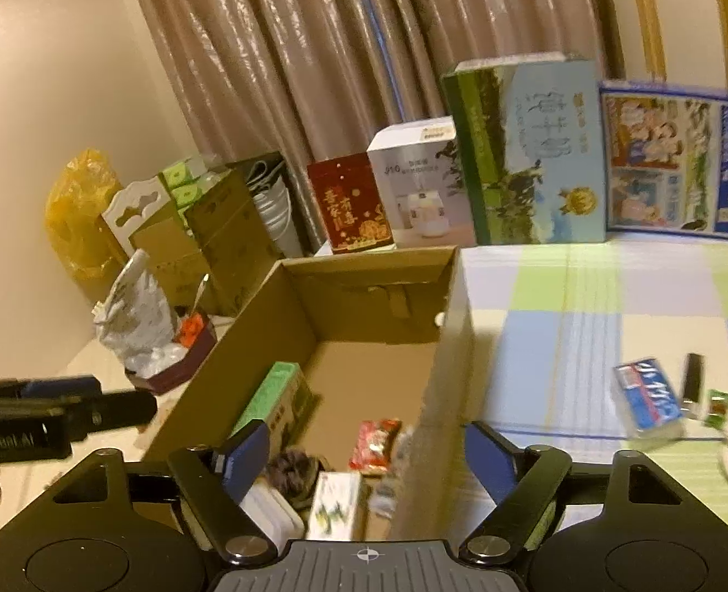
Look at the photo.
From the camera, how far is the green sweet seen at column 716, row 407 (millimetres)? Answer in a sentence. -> Measured from the camera, the green sweet seen at column 716, row 407 is 276 mm away.
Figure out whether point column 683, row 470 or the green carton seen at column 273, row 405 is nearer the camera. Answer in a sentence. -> Comparing how far the green carton seen at column 273, row 405 and point column 683, row 470 are from the camera, the nearer is point column 683, row 470.
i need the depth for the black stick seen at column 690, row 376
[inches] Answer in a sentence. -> From the viewpoint of this photo, the black stick seen at column 690, row 376 is 12.5 in away.
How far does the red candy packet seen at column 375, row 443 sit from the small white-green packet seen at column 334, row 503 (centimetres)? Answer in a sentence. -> The small white-green packet seen at column 334, row 503 and the red candy packet seen at column 375, row 443 sit about 7.5 cm from each other.
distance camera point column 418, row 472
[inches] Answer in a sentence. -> Point column 418, row 472 appears at a camera distance of 9.5 in.
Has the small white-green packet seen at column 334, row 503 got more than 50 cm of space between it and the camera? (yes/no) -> No.
